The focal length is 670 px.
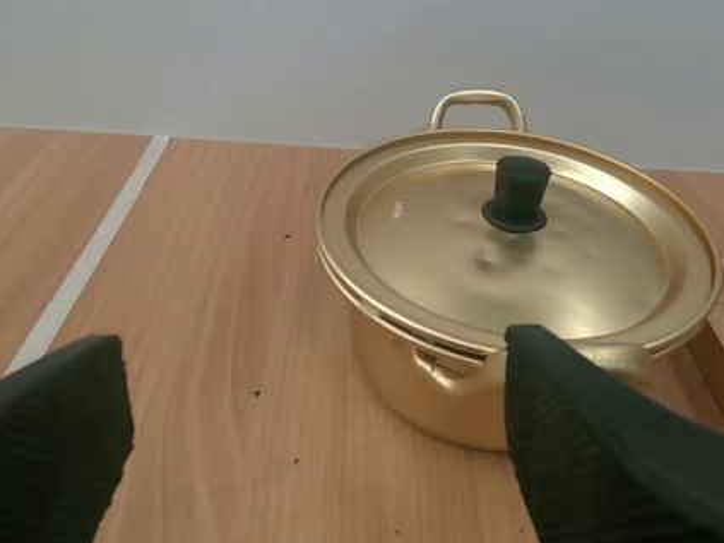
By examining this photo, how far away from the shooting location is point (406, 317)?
23.7 cm

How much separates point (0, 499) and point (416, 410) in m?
0.202

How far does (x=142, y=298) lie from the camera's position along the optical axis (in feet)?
1.146

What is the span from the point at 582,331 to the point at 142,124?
1.219ft

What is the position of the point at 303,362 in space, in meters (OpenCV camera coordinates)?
(-0.027, 0.042, 0.319)

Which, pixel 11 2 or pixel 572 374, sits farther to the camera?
pixel 11 2

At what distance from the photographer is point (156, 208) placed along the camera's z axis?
0.419 meters

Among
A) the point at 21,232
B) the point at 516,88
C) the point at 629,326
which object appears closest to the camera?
the point at 629,326

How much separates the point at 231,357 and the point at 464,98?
0.595 feet

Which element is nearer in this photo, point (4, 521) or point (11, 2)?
point (4, 521)

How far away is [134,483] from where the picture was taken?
263 mm

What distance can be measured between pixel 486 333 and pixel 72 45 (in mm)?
374

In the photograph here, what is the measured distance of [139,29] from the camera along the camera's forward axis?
1.463 feet

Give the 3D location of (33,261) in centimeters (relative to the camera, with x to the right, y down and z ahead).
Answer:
(-17.8, -0.6, 37.0)

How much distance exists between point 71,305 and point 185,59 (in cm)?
20.2

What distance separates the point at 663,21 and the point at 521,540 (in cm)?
35.1

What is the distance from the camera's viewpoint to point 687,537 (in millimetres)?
59

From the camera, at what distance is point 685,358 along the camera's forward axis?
0.331 m

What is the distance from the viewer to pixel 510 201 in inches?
10.67

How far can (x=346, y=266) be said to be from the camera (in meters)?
0.259

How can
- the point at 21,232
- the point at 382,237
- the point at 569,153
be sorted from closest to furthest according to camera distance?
the point at 382,237 < the point at 569,153 < the point at 21,232

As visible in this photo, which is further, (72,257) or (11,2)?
(11,2)

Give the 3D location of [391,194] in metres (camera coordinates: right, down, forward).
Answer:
(0.014, -0.036, 0.307)
